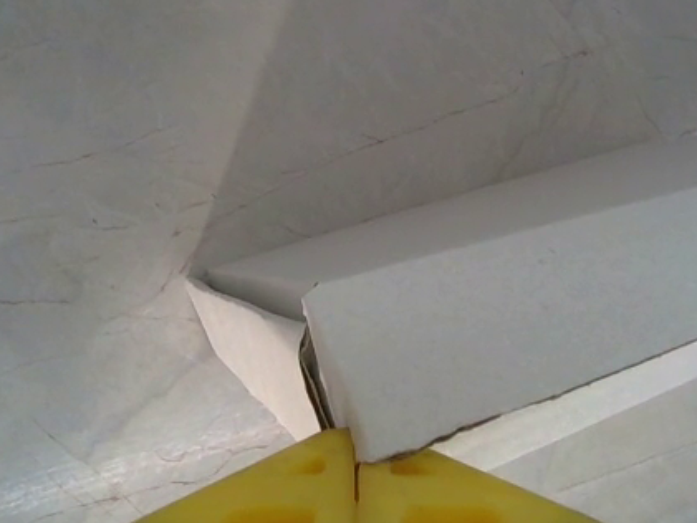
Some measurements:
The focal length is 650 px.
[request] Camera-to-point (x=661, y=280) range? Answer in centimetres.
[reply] 10 cm
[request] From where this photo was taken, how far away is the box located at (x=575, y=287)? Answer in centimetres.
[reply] 10 cm
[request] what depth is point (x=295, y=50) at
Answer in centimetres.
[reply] 21 cm
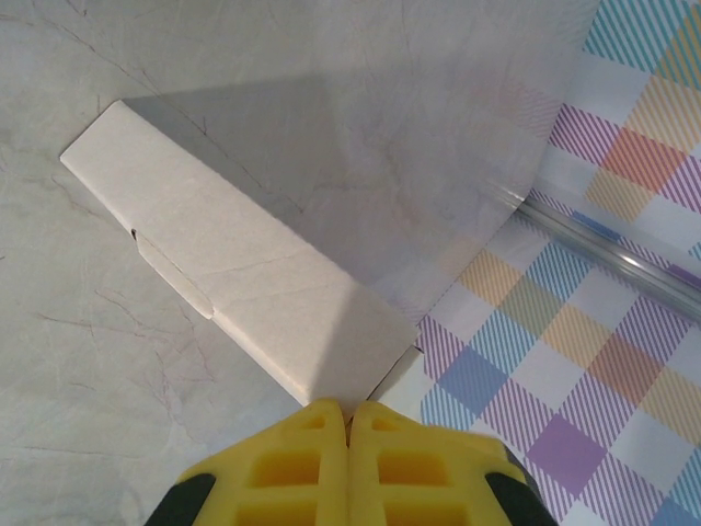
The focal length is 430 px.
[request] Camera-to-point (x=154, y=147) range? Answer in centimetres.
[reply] 13 cm
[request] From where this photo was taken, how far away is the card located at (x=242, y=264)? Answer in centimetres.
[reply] 11 cm
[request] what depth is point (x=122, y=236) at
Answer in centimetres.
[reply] 18 cm
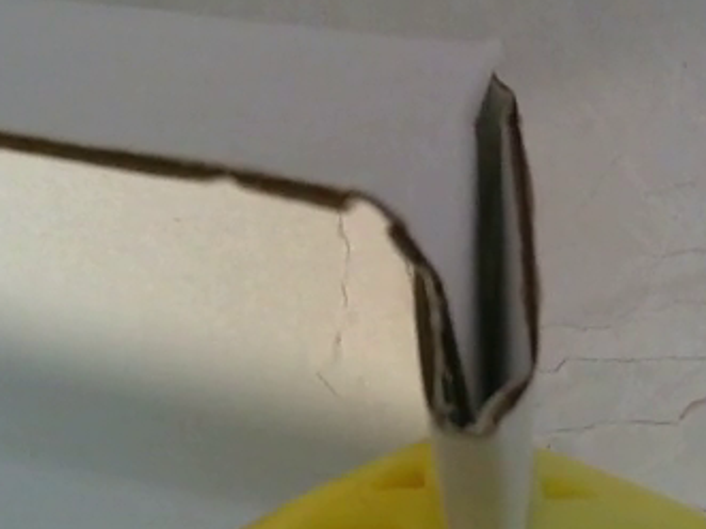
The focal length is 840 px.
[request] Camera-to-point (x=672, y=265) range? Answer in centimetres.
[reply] 20 cm
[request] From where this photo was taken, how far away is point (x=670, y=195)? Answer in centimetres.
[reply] 20 cm
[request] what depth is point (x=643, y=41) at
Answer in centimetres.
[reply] 19 cm
